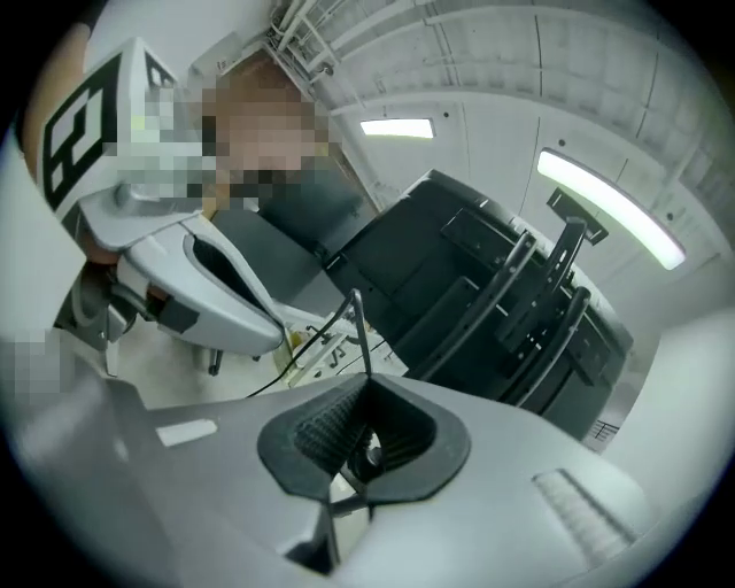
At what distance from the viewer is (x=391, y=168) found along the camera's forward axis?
2.74 meters

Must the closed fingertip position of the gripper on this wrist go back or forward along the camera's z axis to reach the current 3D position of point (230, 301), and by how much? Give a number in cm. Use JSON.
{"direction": "back", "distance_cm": 2.8}

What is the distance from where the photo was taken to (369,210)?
80.2 cm

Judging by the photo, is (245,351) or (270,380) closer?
(245,351)

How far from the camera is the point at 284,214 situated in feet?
1.90

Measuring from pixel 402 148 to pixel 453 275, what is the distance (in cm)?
262.6

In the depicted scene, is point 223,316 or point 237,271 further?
point 237,271

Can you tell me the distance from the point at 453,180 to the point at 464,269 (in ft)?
1.47

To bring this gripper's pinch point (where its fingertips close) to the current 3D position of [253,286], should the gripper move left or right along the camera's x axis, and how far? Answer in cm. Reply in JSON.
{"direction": "left", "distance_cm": 8.1}

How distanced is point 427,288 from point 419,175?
2662 mm

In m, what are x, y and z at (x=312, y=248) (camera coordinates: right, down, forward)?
(-0.263, -0.192, 0.751)

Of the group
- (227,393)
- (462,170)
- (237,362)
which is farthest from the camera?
(462,170)

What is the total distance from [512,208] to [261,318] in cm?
242.8

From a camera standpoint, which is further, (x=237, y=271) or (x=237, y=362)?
(x=237, y=362)

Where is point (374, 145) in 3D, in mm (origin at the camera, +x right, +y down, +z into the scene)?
(71, -2508, 2459)

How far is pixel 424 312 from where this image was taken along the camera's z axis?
0.49m

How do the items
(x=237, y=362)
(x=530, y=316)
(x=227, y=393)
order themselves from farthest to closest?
(x=237, y=362) > (x=227, y=393) > (x=530, y=316)

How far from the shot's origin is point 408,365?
1.442ft

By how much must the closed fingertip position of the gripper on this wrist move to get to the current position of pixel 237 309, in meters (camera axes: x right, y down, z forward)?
(-0.066, -0.043, -0.027)

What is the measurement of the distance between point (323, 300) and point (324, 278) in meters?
0.13

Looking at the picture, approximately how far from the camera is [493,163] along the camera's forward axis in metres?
1.31

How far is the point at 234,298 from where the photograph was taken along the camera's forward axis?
8.4 cm

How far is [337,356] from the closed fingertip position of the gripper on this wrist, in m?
2.08

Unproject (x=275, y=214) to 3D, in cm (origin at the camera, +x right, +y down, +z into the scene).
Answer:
(-35.2, -28.2, 55.7)

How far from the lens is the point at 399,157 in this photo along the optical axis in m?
2.35

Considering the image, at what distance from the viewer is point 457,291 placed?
1.552 ft

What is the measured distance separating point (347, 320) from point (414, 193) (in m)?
0.82
